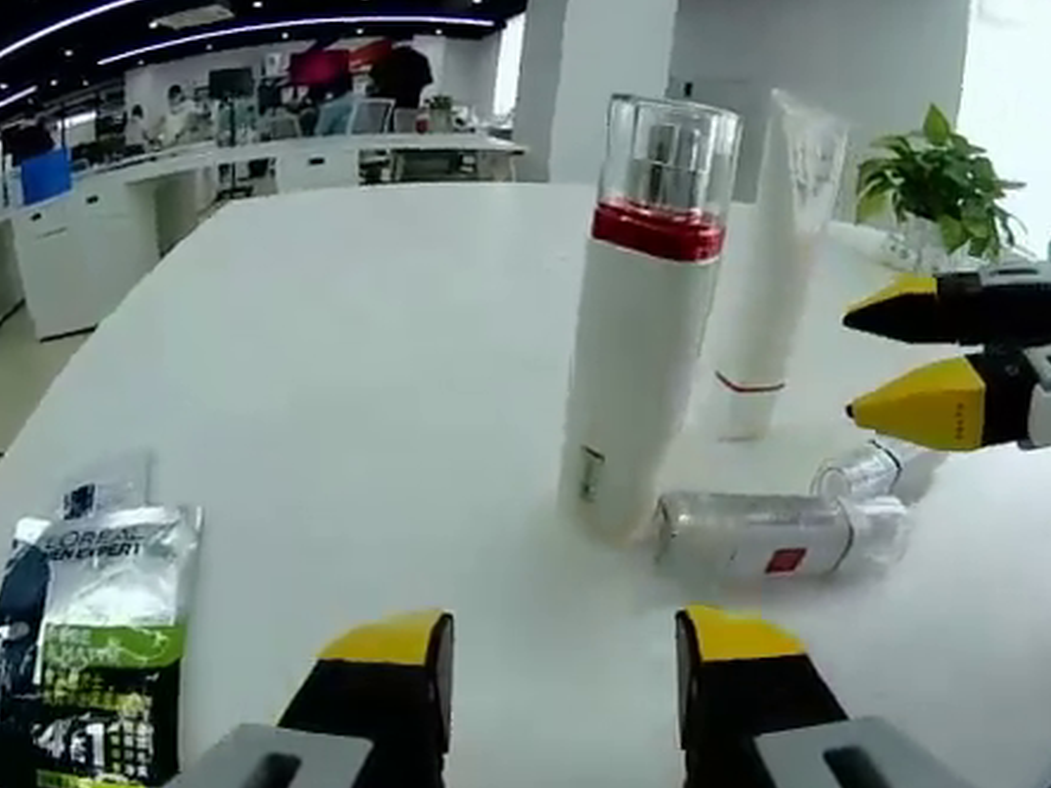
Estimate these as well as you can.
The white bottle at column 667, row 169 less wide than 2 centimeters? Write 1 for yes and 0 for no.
0

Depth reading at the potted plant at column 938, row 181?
Its depth is about 71.4 centimeters.

